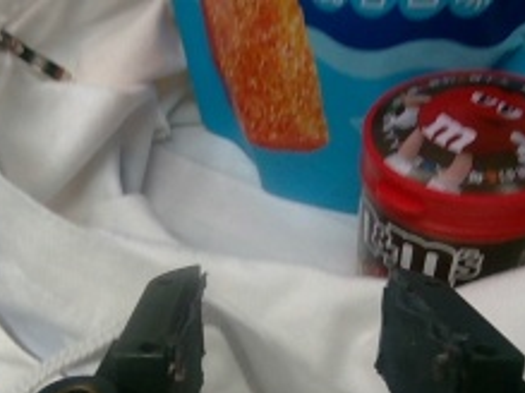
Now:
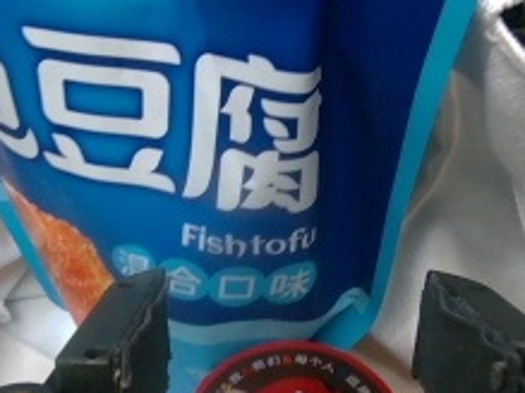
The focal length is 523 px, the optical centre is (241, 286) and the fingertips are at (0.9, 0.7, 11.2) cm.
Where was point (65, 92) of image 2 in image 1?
out of view
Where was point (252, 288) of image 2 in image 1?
out of view
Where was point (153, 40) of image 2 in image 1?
out of view
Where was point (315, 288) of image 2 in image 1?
[495, 6]
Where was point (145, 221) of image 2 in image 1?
out of view
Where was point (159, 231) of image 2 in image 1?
out of view
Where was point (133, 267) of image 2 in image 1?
out of view
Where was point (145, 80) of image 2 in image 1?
out of view
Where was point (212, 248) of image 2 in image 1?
out of view
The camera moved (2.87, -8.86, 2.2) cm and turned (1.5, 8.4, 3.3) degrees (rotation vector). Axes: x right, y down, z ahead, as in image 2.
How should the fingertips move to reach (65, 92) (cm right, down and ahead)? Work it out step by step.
Match in image 1: out of view, so can't triangulate
Estimated depth ≈ 12.5 cm
Right of the camera = (x − centre x) × depth ÷ focal length = (65 − 241) × 12.5 ÷ 523 = -4.2 cm
Down from the camera = (y − centre y) × depth ÷ focal length = (92 − 286) × 12.5 ÷ 523 = -4.6 cm
From the fingertips = (right, down, depth) − fingertips = (-4.2, -4.6, 12.5) − (0.9, 0.7, 11.2) = (-5.1, -5.3, 1.3) cm
Between the fingers? no
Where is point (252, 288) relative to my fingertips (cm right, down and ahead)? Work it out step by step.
Match in image 1: out of view, so can't triangulate
Estimated depth ≈ 14.5 cm
Right of the camera = (x − centre x) × depth ÷ focal length = (252 − 241) × 14.5 ÷ 523 = 0.3 cm
Down from the camera = (y − centre y) × depth ÷ focal length = (288 − 286) × 14.5 ÷ 523 = 0.1 cm
From the fingertips = (right, down, depth) − fingertips = (0.3, 0.1, 14.5) − (0.9, 0.7, 11.2) = (-0.6, -0.6, 3.3) cm
Between the fingers? no
